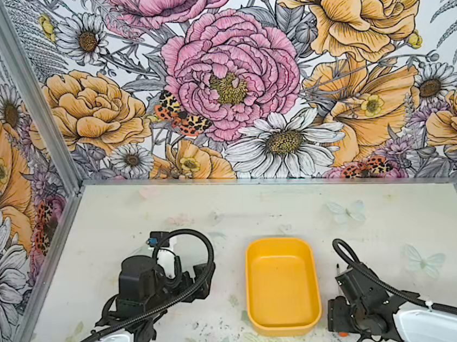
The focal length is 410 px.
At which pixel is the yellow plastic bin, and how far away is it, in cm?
(283, 293), 99.6 cm
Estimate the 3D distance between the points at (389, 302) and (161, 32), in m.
0.753
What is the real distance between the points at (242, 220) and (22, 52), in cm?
66.3
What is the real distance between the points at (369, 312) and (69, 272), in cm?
74.8
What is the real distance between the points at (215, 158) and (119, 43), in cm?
40.4
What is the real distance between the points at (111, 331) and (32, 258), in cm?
57.9
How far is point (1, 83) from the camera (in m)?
0.930
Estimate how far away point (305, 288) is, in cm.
99.7
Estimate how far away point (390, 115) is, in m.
1.101
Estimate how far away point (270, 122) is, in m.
1.118
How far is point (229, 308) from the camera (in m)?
0.976
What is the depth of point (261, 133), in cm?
114.4
